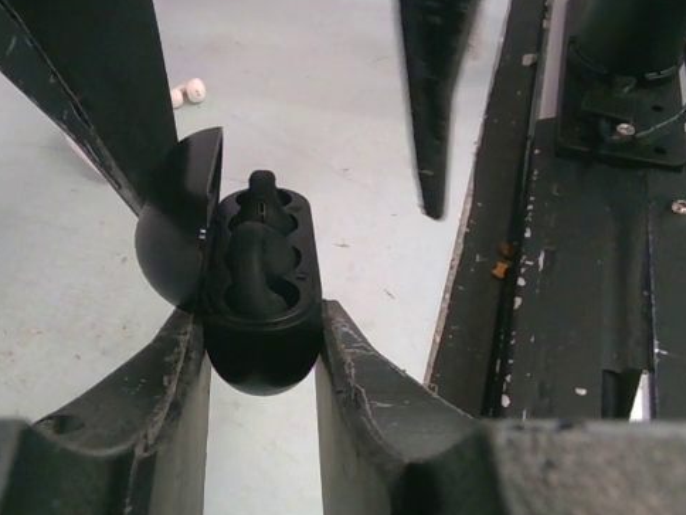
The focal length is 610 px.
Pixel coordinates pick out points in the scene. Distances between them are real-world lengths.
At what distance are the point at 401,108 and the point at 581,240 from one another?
0.145 m

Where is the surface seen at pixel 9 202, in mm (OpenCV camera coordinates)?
(-202, -33, 347)

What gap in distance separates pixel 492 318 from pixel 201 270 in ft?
0.733

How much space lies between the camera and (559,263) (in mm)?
322

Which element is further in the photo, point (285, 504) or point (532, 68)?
point (532, 68)

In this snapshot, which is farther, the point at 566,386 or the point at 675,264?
the point at 675,264

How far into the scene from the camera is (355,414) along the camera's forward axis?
8.1 cm

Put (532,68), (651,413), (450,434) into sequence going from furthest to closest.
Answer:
(532,68), (651,413), (450,434)

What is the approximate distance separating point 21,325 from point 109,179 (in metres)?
0.202

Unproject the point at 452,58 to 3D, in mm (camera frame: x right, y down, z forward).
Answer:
(19, -34, 107)

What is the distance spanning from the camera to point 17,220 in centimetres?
33.8

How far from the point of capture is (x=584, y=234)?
0.334 m

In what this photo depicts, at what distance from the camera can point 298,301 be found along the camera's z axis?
12.3 cm

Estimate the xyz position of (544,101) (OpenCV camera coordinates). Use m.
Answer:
(0.130, -0.102, 0.409)

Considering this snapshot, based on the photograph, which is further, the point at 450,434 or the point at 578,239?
the point at 578,239

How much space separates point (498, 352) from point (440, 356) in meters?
0.027

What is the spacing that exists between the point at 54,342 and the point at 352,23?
0.327 metres

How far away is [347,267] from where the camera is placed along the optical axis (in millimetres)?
321

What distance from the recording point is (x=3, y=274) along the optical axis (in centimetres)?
31.3

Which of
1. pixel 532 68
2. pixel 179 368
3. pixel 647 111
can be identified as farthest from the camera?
pixel 532 68

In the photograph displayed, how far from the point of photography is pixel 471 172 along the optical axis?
37.2 cm

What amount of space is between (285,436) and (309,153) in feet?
0.595

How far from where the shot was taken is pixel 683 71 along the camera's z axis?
1.359 ft
